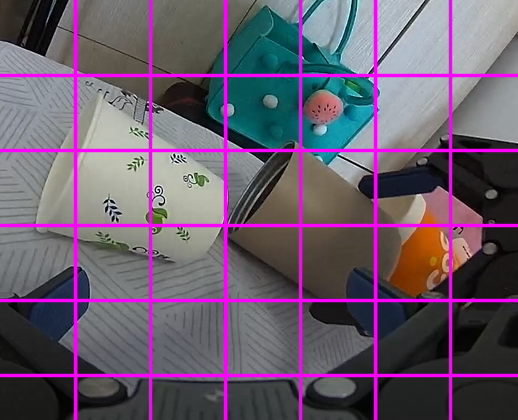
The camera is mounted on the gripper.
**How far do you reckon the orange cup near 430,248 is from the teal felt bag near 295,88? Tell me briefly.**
Straight line: 452 millimeters.

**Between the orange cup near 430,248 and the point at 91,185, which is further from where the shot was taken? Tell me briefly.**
It's the orange cup near 430,248.

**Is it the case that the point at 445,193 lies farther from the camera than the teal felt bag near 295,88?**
yes

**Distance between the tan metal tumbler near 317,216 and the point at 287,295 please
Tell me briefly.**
The distance is about 65 millimeters.

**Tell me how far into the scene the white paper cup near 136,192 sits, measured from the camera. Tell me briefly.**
Maybe 165 millimeters.

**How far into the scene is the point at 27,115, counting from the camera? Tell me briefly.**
Around 215 millimeters.

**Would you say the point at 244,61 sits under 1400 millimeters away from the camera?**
yes

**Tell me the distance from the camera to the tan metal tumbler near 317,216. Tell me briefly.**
229 millimeters, roughly.

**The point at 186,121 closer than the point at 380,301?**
no

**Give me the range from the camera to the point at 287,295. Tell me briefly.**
264 millimeters.

